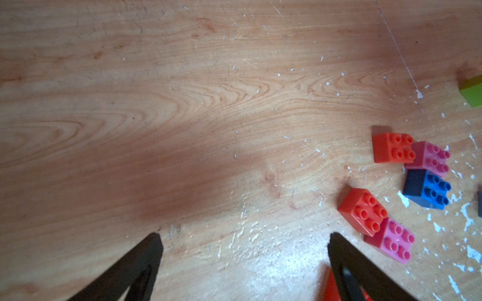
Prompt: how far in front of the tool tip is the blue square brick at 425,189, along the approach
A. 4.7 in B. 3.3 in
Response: B. 3.3 in

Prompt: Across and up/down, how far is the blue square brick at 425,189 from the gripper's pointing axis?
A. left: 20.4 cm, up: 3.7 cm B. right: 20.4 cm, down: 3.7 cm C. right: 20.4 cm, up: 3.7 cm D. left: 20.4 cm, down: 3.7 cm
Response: B. right: 20.4 cm, down: 3.7 cm

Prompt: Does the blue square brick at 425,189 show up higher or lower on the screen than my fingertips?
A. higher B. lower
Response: A. higher

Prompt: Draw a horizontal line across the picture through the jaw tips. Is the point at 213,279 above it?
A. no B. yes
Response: A. no

